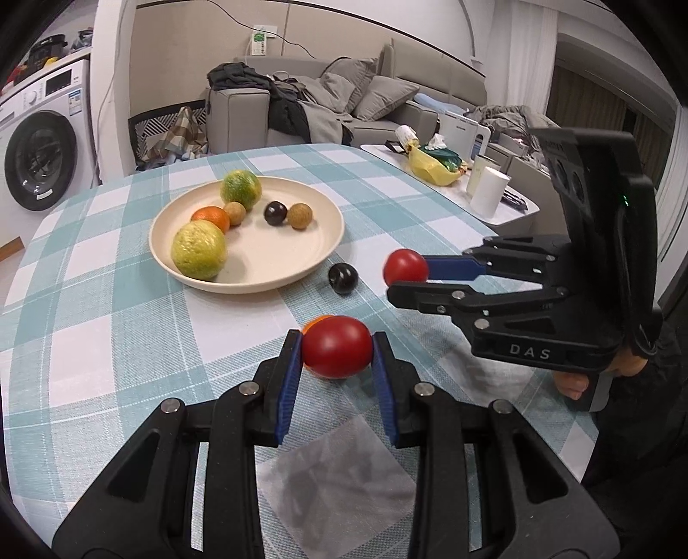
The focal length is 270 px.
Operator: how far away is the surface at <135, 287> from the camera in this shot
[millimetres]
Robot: 203 mm
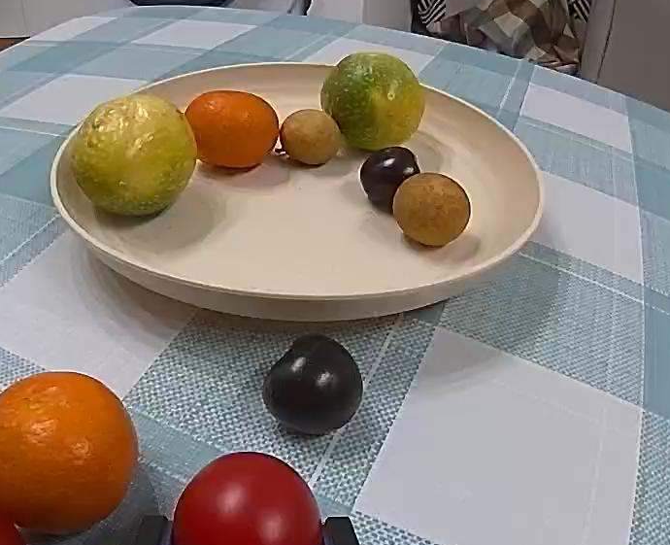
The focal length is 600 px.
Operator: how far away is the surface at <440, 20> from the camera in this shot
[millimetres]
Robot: 1755 mm
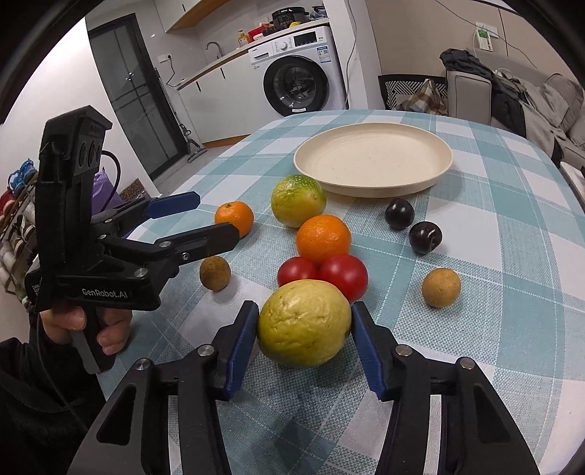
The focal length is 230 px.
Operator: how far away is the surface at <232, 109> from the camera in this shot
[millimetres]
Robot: 1691 mm
